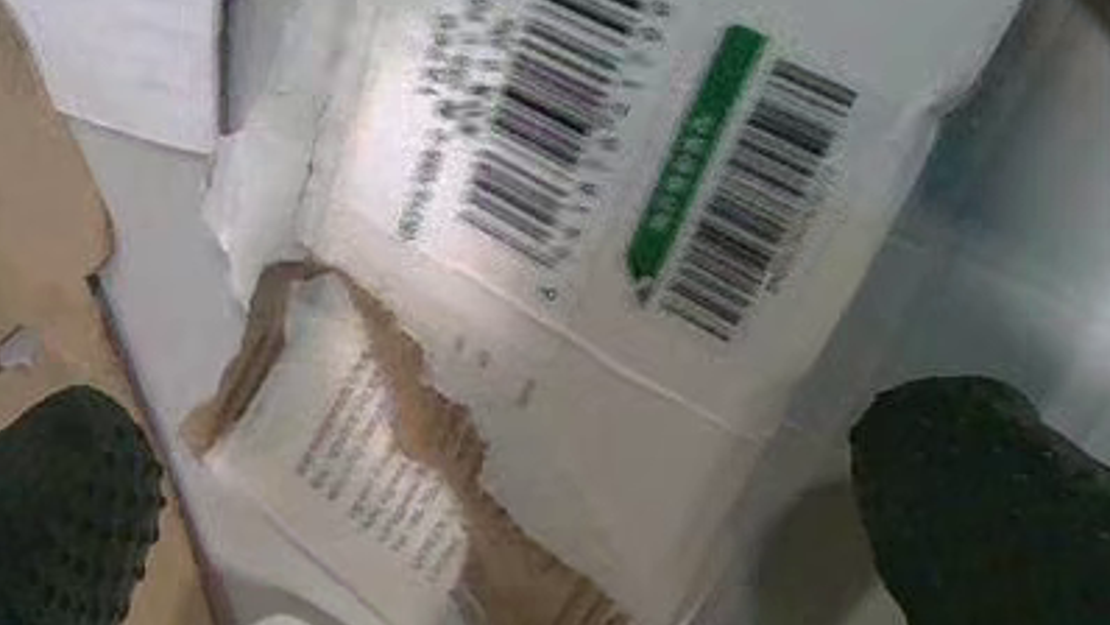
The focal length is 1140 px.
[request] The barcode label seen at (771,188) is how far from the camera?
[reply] Approximately 9.1 cm.
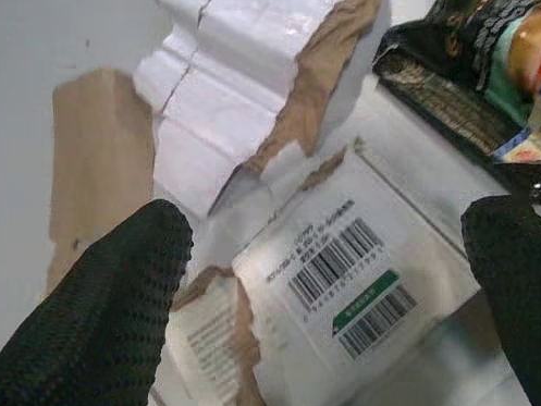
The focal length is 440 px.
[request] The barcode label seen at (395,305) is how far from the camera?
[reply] Approximately 13.6 cm.
